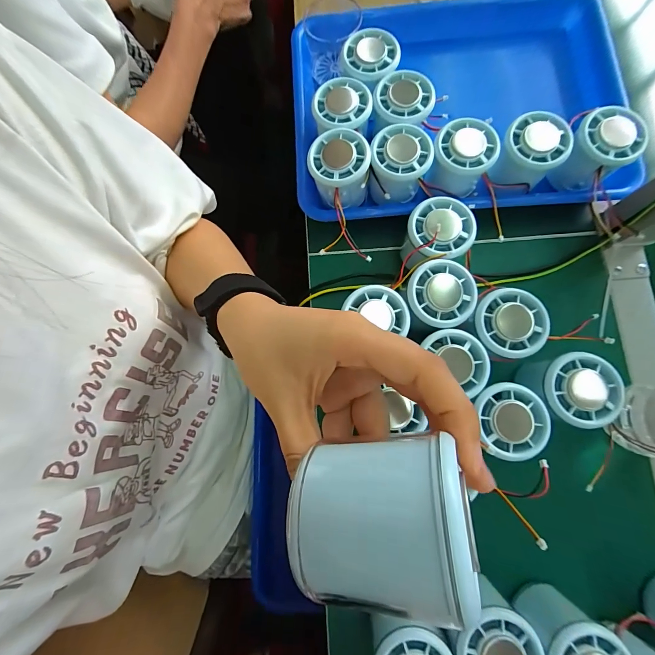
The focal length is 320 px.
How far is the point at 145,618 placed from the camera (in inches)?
14.82

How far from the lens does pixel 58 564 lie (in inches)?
7.94

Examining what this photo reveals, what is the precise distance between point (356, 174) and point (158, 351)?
0.228 meters

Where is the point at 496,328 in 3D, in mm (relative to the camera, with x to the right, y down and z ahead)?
(137, 1, 258)

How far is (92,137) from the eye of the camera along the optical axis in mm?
212

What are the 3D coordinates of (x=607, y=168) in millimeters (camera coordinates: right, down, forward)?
(252, -143, 288)

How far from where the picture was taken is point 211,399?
0.354m

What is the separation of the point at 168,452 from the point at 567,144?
471mm

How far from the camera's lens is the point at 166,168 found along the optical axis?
28.1cm

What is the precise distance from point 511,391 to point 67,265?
0.321 meters

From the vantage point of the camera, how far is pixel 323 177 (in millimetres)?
288

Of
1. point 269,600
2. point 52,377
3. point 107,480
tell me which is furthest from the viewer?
point 269,600

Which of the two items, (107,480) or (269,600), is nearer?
(107,480)

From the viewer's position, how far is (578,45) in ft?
1.200

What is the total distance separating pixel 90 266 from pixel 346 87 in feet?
0.889

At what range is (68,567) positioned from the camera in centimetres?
21.1

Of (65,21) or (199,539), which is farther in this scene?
(199,539)

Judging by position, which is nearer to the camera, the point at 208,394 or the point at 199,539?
the point at 208,394

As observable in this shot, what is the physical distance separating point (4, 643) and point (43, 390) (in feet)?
0.530

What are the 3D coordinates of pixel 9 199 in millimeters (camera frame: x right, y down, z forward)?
(-168, -68, 169)

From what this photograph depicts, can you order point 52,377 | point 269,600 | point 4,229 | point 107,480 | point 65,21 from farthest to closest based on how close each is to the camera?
point 269,600, point 65,21, point 107,480, point 52,377, point 4,229

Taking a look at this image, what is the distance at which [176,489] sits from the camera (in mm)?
353

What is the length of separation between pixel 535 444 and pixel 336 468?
199 millimetres
